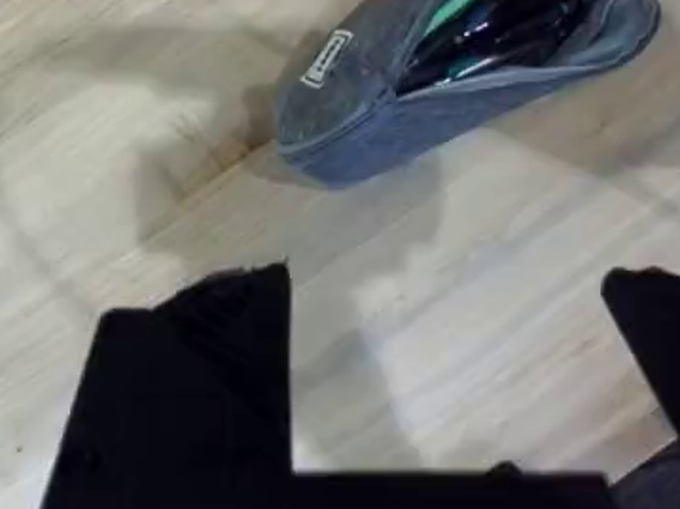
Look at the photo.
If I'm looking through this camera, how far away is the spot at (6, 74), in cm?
39.8 cm from the camera.
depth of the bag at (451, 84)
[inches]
I'd say 14.4 in.
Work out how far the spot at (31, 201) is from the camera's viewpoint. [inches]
Approximately 16.3 in.
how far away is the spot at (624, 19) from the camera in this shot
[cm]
Depth: 40.7 cm.
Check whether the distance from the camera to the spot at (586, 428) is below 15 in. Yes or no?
No
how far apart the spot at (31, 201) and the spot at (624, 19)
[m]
Approximately 0.369 m.
